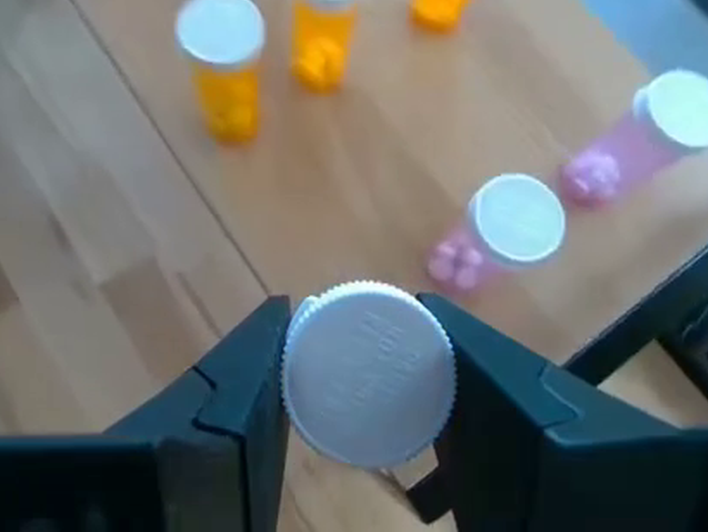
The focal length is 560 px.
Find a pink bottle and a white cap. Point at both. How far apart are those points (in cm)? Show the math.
Pink bottle: pixel (672, 125), depth ≈ 16.9 cm
White cap: pixel (370, 370), depth ≈ 8.2 cm
Offset across the image ≈ 11.5 cm
Depth offset = 16.9 - 8.2 = 8.7 cm
Distance = √(offset across the image² + depth offset²) = √(11.5² + 8.7²) = 14.4 cm
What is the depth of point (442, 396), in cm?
8.3
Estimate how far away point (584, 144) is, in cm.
23.6
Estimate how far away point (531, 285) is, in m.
0.22
